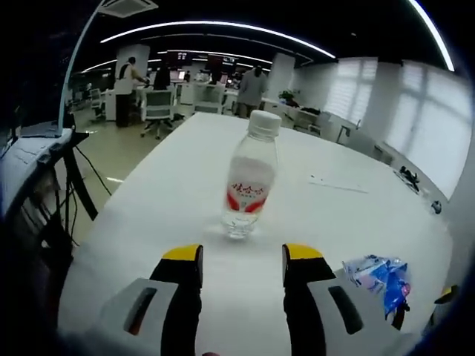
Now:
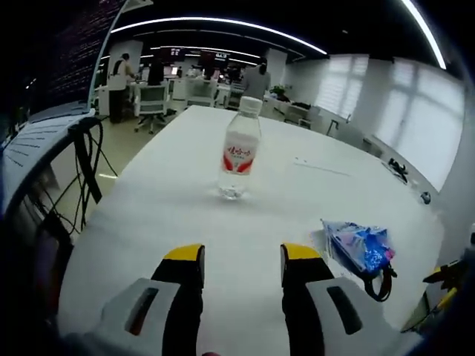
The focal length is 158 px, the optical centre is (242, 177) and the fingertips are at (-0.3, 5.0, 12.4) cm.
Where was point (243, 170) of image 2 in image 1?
[253, 209]
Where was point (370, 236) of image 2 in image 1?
[391, 274]
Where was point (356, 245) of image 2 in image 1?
[377, 291]
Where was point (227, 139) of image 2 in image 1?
[233, 169]
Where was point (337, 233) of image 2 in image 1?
[357, 275]
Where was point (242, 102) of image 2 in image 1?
[253, 119]
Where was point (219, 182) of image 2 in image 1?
[223, 216]
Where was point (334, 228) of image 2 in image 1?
[354, 267]
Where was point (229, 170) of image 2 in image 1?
[235, 210]
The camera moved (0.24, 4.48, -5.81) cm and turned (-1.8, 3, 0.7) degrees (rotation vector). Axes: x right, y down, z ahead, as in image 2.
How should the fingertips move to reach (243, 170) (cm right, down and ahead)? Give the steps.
Same point in image 1: (253, 209)
Lens distortion: small
Without the rotation = (253, 209) rotated by (1.8, -3, -0.7) degrees = (245, 204)
Parallax in y = 204 - 170 = 34 px
Pixels from centre = 204 - 177 = 27 px
Depth = (focal length × move down - pixels from centre × move ahead) / parallax = (158 × 4.48 - 27 × (-5.81)) / 34 = (707.84 - (-156.87)) / 34 = 864.71 / 34 = 25.4 cm
Right of the camera = (x - centre x) × depth / focal length = (243 - 242) × 25.4 / 158 = 0.2 cm
Down from the camera = (y - centre y) × depth / focal length = (170 - 177) × 25.4 / 158 = -1.1 cm
From the fingertips = (right, down, depth) - fingertips = (0.2, -1.1, 25.4) - (-0.3, 5.0, 12.4) = (0.5, -6.1, 13.0) cm
Would the fingertips close on that exact spot? no
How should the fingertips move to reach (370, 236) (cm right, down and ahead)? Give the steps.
Same point in image 1: (391, 274)
Lens distortion: too large to triangulate
Depth ≈ 21.2 cm
Right of the camera ≈ 24.4 cm
Down from the camera ≈ 11.2 cm
From the fingertips = (right, down, depth) - fingertips = (24.4, 11.2, 21.2) - (-0.3, 5.0, 12.4) = (24.7, 6.2, 8.8) cm
Would the fingertips close on that exact spot? no
